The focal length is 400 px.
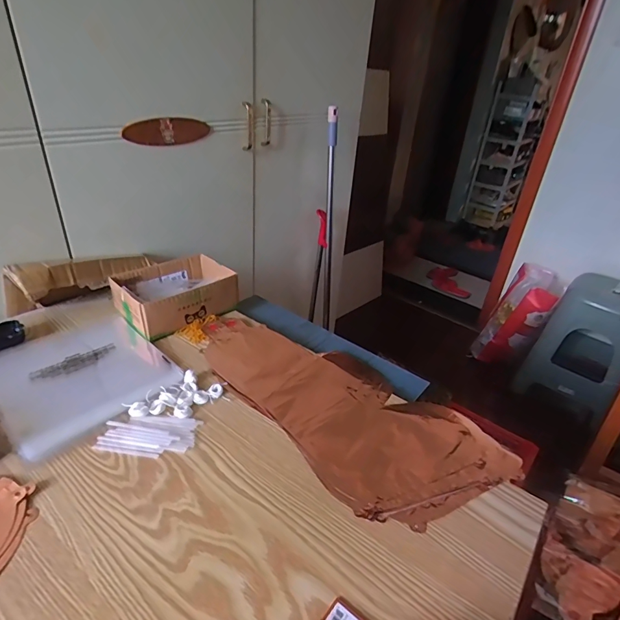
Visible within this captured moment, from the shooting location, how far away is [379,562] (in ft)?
1.279

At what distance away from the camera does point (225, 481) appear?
1.482 ft

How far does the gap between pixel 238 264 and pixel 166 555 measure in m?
0.798

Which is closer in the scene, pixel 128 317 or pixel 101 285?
pixel 128 317

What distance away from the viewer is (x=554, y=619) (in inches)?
25.55

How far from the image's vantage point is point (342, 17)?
3.877 feet

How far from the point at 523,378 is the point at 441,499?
1.725 m

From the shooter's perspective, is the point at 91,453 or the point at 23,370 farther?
the point at 23,370

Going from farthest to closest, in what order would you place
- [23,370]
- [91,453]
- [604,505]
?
[604,505] > [23,370] > [91,453]

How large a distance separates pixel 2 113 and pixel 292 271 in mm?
876

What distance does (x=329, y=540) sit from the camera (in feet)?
1.325

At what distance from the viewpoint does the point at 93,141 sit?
71.8 cm

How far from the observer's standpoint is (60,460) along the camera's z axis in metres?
0.460

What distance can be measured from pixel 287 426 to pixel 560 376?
181.1cm

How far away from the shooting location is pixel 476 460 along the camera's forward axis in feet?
1.636

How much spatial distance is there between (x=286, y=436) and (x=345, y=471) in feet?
0.287

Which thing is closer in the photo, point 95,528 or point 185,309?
point 95,528

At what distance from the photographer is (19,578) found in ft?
1.164

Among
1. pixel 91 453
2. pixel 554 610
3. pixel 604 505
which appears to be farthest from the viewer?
pixel 604 505

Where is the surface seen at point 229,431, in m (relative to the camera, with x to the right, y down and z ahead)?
(-0.103, 0.155, 0.514)

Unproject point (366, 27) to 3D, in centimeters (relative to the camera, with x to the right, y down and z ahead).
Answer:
(16.6, -82.5, 117.5)

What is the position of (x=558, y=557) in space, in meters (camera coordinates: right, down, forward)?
(0.460, 0.457, 0.743)

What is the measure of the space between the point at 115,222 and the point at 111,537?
24.89 inches
